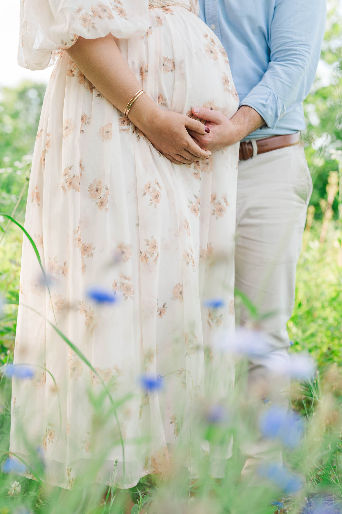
what is distance between the khaki pant at (271,260) and the brown leather belt at (268,145)

0.35 m

What's the distance to the brown leather belt from the camera position?

1.70 m

How long does the khaki pant measure from end to end?

0.99 m

What's the camera depth reading for the khaki pant?

1.70 m

